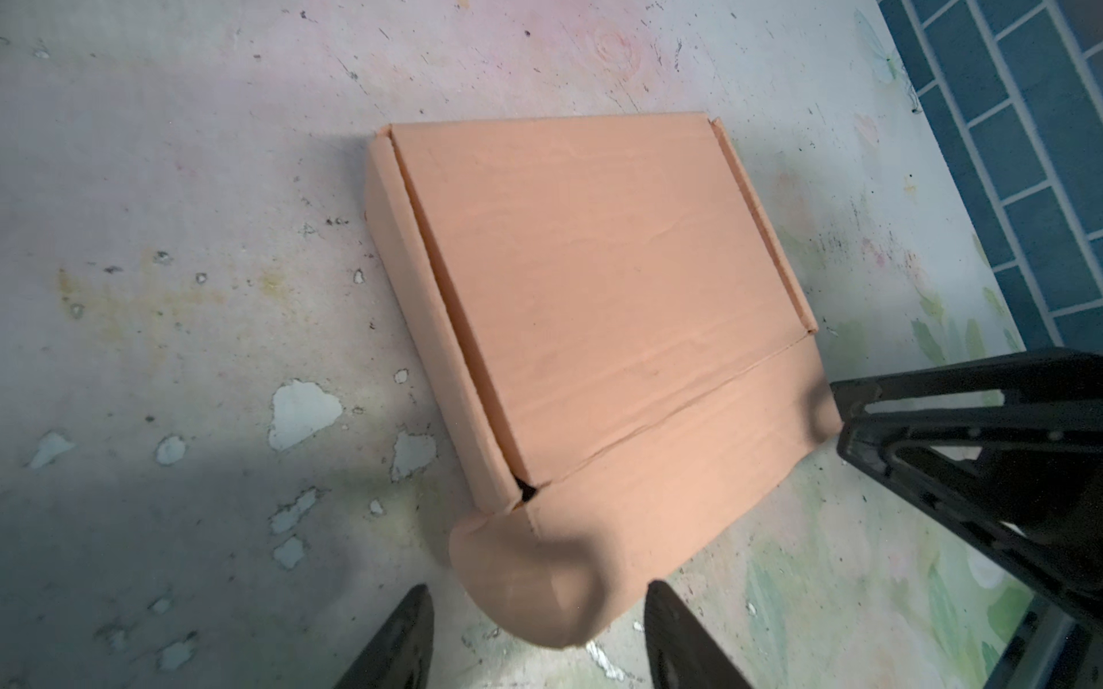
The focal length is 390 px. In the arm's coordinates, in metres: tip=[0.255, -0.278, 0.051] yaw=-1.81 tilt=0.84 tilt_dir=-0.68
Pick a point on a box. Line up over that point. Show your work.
Box: at (596, 286)
Where the gripper would land: (521, 594)
Offset right in the picture ≈ 0.023 m
Offset up in the picture ≈ 0.083 m
Picture right, in the arm's axes = (cos(yaw), sin(yaw)) = (cos(-1.81), sin(-1.81)) = (-0.237, -0.972)
Picture up, in the arm's axes = (-sin(yaw), cos(yaw)) = (0.972, -0.237)
Move = offset right * picture right + offset up * picture up = 0.023 * (-0.237, -0.972) + 0.083 * (0.972, -0.237) = (0.075, -0.042) m
Goal = tip + move = (0.255, -0.278) + (0.075, -0.042) = (0.330, -0.320) m
Length of the move = sqrt(0.075^2 + (-0.042)^2) = 0.086 m
Lined up before moving (within 0.02 m)? 0.086 >= 0.02, so no
